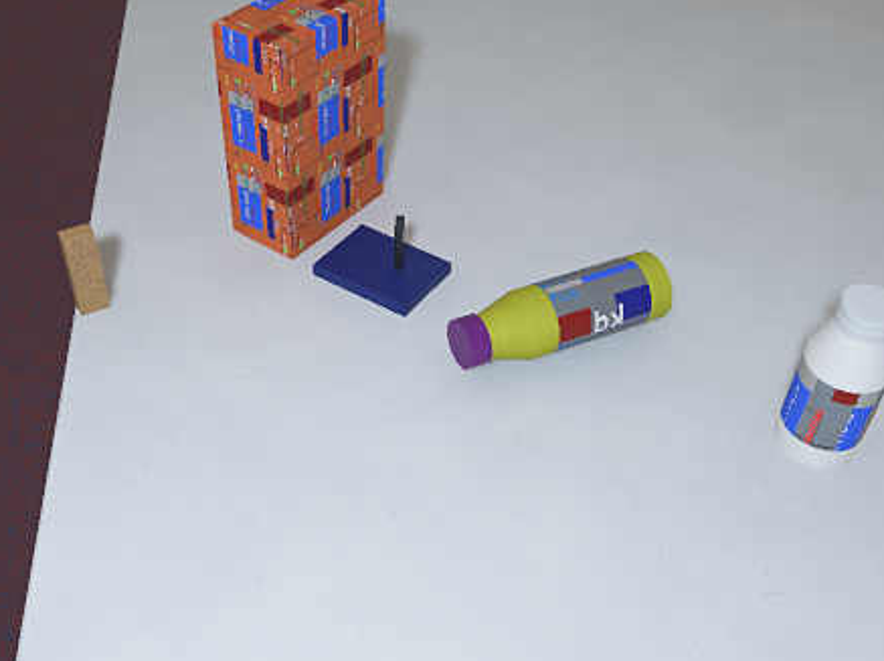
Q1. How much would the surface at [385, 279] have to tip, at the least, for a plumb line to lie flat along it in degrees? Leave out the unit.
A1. 89

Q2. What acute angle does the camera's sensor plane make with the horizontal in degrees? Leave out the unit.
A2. 48

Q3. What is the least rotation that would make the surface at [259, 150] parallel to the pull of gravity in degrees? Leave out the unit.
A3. 0

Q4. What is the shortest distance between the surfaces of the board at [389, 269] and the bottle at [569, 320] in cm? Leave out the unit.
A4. 4.2

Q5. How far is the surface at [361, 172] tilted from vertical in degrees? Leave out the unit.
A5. 0

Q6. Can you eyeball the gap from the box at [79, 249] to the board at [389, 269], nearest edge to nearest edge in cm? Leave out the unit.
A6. 12.6

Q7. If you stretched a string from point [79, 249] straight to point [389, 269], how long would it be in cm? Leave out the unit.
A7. 18.6

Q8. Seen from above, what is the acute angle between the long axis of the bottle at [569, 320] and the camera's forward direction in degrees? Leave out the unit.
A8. 60

